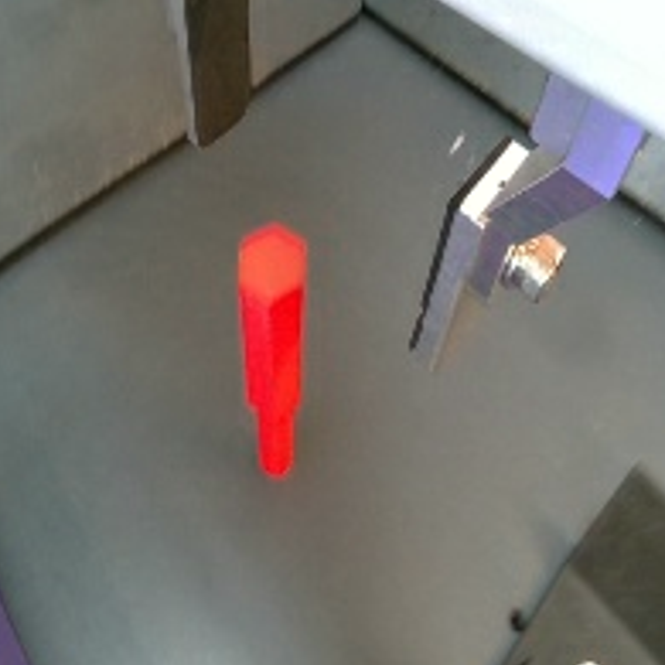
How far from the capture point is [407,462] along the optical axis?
0.813 ft

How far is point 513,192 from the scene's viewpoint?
4.06 inches

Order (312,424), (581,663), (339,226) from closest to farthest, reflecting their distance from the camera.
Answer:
(581,663)
(312,424)
(339,226)

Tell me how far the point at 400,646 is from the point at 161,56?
0.277 metres

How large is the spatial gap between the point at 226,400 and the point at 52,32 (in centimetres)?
18.5

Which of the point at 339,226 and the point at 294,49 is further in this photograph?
the point at 294,49

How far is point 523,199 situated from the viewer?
10.1cm

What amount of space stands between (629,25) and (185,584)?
0.206 meters

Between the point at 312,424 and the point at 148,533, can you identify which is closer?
the point at 148,533

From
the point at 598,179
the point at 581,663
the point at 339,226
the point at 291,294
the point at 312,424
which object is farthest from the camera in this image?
the point at 339,226

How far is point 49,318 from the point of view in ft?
0.879

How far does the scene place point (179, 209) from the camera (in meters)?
0.310

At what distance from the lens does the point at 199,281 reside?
0.941 feet

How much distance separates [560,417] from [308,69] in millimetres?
243

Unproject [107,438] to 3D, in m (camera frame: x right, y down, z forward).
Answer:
(-0.105, 0.037, 0.241)

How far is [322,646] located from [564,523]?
113 mm

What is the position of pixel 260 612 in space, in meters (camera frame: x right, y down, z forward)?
(-0.029, 0.084, 0.213)

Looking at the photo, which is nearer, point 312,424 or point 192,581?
point 192,581

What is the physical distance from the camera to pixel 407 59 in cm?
39.4

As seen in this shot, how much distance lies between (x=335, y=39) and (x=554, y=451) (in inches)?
10.71

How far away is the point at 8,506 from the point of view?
222mm

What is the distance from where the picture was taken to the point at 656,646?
0.693 ft

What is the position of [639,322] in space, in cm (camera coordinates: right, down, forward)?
(16.1, -0.4, 29.6)
